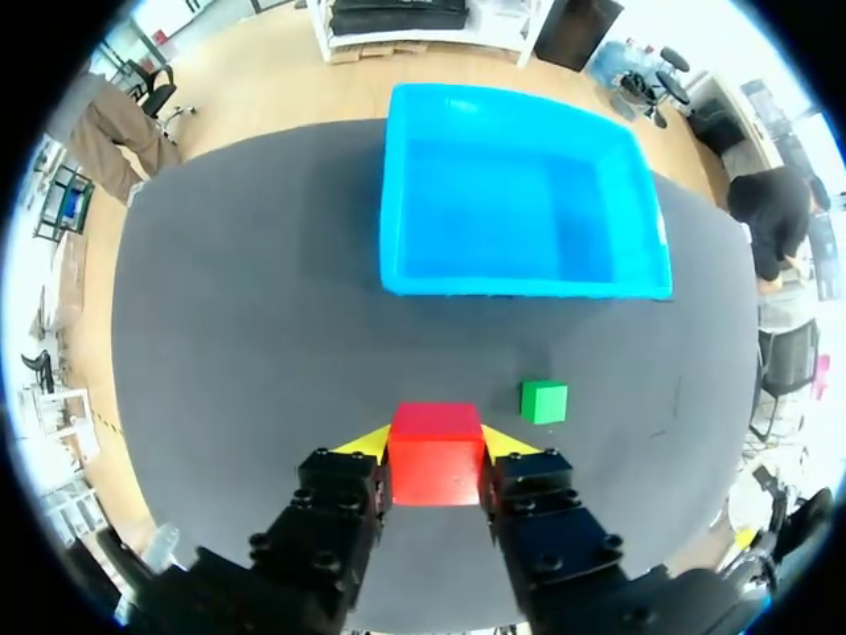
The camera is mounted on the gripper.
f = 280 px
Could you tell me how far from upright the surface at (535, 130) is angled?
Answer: Approximately 4°
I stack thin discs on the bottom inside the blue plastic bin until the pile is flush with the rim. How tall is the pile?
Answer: Approximately 6.9 centimetres
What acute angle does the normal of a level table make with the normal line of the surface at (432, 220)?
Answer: Approximately 3°
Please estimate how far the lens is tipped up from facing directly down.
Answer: Approximately 3°
